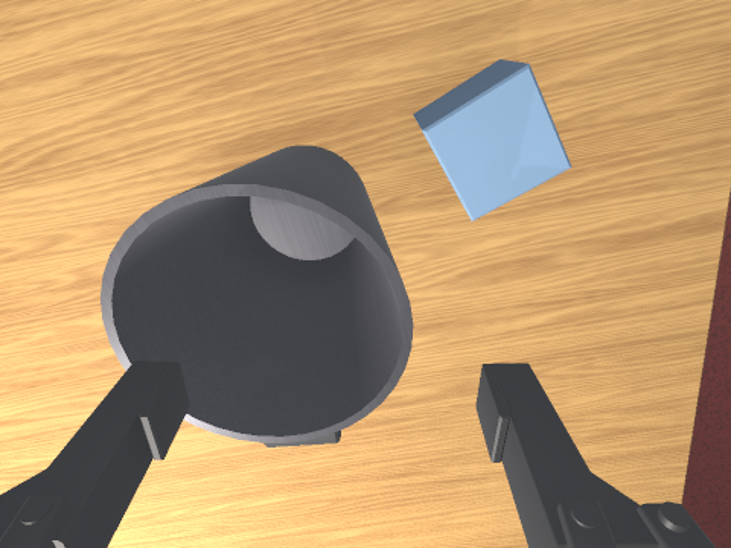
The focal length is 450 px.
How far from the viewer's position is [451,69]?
7.61 inches

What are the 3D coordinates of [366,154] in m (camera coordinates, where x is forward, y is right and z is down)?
(0.211, 0.000, -0.057)

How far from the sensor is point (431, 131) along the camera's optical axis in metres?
0.165

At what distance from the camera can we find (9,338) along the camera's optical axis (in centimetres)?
26.3

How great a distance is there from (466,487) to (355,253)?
0.211 metres

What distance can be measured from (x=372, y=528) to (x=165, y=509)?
157 millimetres

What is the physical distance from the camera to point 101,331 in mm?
260

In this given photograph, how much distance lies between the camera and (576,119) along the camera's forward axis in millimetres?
202

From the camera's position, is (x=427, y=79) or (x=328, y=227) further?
(x=328, y=227)

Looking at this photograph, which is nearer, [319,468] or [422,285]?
[422,285]

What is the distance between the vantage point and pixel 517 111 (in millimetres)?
161

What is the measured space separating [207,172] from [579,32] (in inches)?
6.95

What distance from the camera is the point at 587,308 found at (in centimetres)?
24.9

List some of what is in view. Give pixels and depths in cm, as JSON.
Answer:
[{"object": "cup", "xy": [265, 299], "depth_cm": 20.0}, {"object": "block", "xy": [494, 137], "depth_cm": 16.5}]

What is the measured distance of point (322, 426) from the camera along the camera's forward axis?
145 mm

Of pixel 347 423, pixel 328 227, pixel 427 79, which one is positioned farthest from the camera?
pixel 328 227

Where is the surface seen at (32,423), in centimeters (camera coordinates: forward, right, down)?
(29.5, -22.0, 9.9)

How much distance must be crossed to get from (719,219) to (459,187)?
15.1cm
